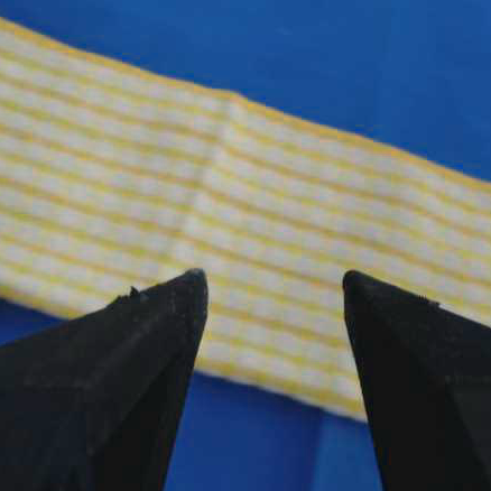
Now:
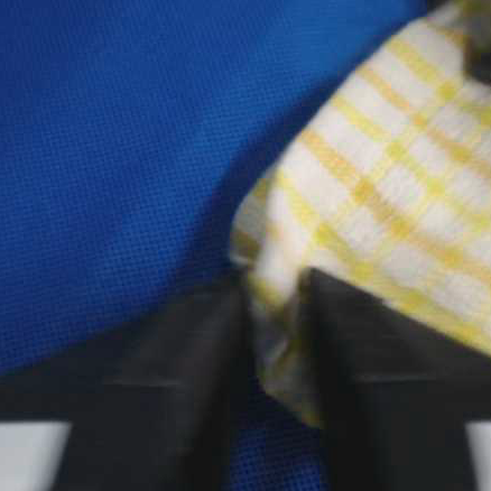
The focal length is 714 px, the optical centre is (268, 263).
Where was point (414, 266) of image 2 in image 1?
out of view
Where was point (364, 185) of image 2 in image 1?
out of view
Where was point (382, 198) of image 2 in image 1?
out of view
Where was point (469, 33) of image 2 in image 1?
out of view
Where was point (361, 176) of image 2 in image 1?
out of view
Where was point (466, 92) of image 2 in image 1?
out of view
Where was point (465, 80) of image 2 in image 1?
out of view
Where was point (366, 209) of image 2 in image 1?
out of view
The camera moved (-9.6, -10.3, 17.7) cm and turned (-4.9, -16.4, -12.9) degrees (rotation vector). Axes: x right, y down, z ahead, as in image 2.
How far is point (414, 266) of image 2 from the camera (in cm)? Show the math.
Match in image 1: out of view, so can't triangulate
Depth by eye ≈ 16.9 cm
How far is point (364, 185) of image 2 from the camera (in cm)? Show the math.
Match in image 1: out of view, so can't triangulate
Depth by eye ≈ 17.3 cm
